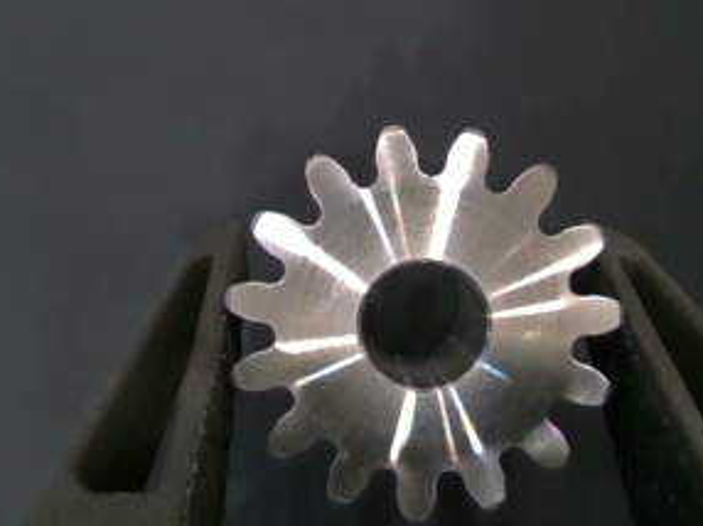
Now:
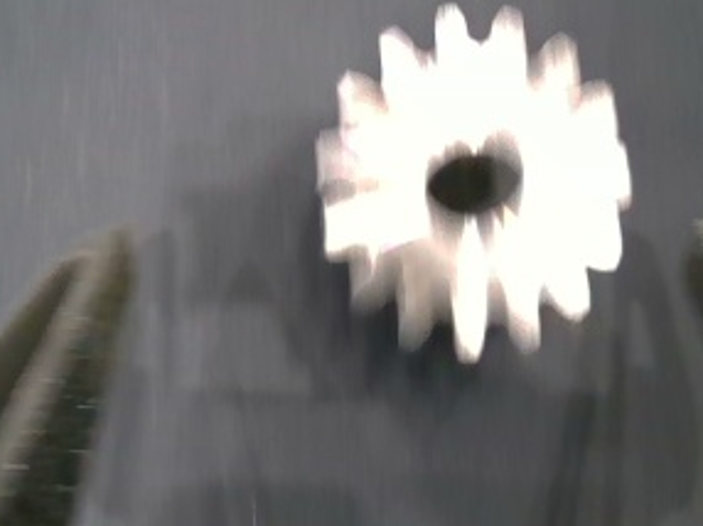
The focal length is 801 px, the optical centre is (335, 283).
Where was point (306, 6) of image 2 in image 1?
hidden
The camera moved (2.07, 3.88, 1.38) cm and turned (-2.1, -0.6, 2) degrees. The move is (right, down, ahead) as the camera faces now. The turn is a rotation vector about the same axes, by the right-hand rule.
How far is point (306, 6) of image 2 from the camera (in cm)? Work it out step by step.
In image 1: hidden, so can't triangulate
Depth: about 15.2 cm
